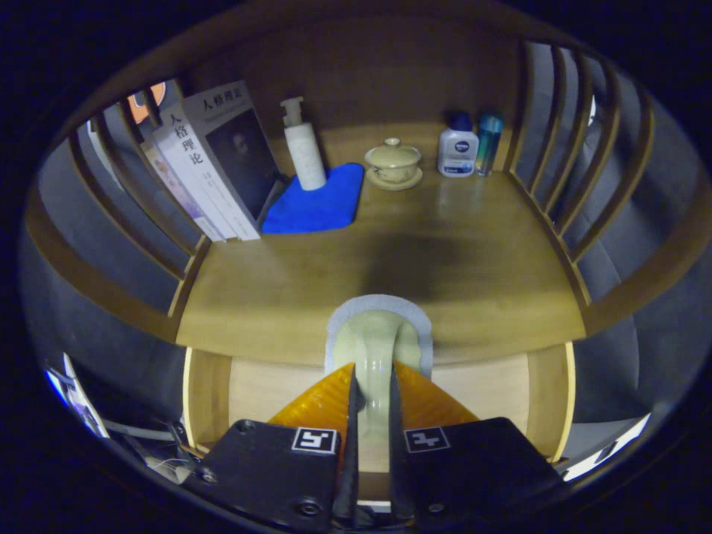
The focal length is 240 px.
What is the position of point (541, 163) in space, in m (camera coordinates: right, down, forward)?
(0.256, -0.172, 0.227)

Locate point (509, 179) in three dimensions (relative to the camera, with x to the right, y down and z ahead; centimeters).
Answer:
(27.2, -18.5, 33.6)

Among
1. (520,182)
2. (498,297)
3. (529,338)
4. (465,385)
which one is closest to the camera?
(529,338)

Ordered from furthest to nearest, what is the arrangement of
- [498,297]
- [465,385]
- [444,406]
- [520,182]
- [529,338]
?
[520,182]
[465,385]
[498,297]
[529,338]
[444,406]

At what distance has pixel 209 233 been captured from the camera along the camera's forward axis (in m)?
0.331

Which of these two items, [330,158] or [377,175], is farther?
[330,158]

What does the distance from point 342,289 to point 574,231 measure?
302mm

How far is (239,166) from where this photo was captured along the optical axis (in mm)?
268

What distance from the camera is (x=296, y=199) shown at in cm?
35.1

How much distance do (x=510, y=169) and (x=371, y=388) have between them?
43.8cm

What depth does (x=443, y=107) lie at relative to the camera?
262 mm

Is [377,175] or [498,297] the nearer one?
[498,297]

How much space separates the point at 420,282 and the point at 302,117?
1.075 feet

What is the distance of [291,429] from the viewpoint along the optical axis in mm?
64

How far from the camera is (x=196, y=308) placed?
0.918ft

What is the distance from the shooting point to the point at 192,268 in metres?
0.306

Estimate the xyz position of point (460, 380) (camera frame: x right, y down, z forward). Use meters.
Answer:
(0.138, 0.177, 0.266)

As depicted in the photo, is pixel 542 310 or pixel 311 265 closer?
pixel 542 310

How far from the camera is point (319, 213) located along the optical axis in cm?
32.1

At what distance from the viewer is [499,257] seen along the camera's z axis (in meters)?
0.253

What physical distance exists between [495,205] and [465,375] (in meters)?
0.289

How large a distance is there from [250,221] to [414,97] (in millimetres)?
315

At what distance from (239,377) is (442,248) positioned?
1.284 ft
